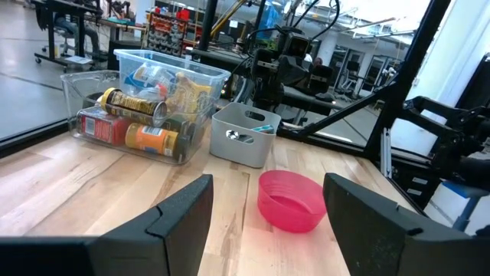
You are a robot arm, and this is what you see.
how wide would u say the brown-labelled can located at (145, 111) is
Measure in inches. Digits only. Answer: 1.5
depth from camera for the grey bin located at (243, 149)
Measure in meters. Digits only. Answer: 0.517
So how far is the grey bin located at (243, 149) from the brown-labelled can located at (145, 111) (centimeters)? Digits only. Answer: 20.2
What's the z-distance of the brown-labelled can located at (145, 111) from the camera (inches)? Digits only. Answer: 17.6
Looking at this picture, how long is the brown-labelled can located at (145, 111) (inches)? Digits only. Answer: 4.5
